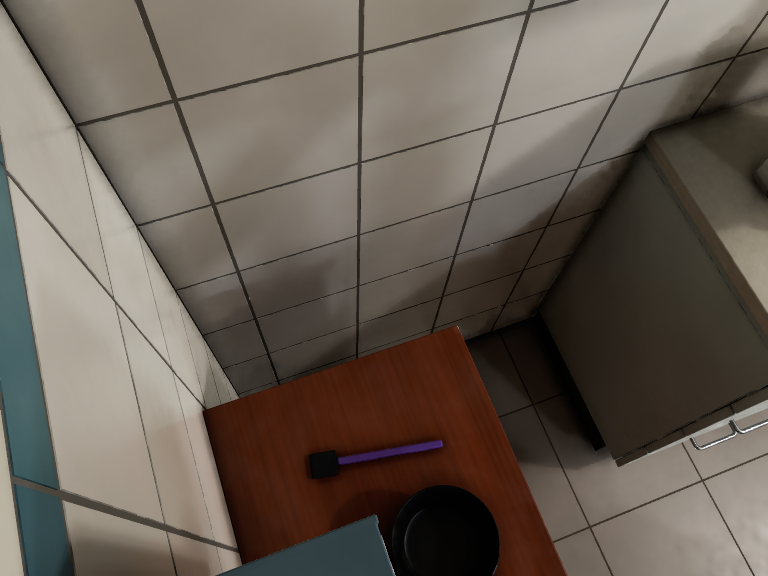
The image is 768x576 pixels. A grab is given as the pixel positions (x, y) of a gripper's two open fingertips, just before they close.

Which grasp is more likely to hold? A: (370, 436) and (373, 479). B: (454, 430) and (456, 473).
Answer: A

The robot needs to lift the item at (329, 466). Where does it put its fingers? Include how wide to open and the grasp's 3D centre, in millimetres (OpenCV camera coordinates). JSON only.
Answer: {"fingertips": [[374, 444], [378, 468]], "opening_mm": 32, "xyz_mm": [-10, 220, 868]}

